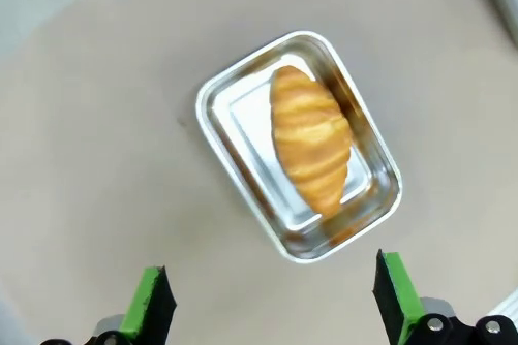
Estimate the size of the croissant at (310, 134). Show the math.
True size ≈ 13.2 cm
Edge pixels: (278, 71), (341, 196)
Apparent size = √((341 - 278)² + (196 - 71)²) = 140 px
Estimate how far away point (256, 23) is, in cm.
34.8
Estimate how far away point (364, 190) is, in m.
0.380
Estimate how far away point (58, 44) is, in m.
0.328
